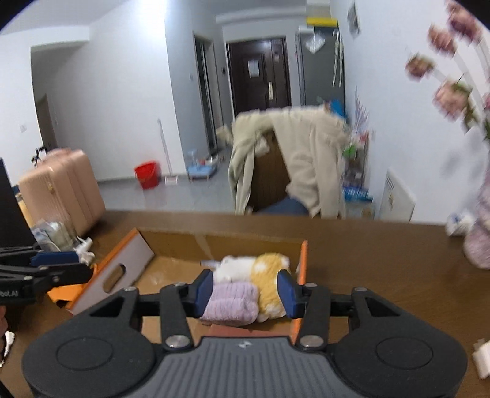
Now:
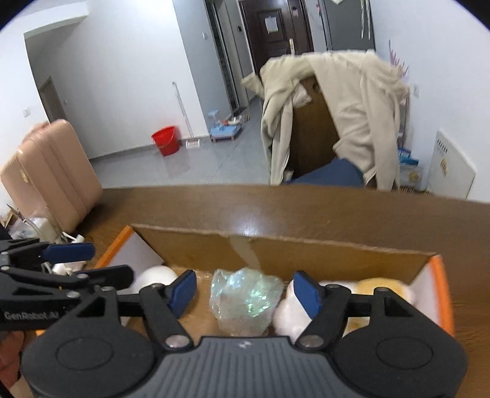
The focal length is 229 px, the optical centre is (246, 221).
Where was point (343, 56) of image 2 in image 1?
[298, 112]
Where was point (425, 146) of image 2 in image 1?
[378, 184]
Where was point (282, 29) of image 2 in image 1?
[263, 73]
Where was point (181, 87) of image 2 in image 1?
[164, 124]
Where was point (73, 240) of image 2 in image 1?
[83, 243]
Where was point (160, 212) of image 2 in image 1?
[150, 227]
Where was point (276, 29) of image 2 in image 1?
[257, 73]
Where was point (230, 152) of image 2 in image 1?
[205, 190]
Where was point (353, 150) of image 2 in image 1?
[302, 190]
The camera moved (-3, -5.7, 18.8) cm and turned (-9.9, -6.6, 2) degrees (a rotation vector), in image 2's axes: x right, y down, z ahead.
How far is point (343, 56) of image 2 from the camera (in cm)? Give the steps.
Match in image 1: (298, 112)
Lens distortion: too large to triangulate
Estimated depth ~ 56.8 cm
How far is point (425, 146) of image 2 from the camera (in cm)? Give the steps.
Match in image 1: (378, 184)
Lens distortion: too large to triangulate
Estimated depth ~ 97.8 cm
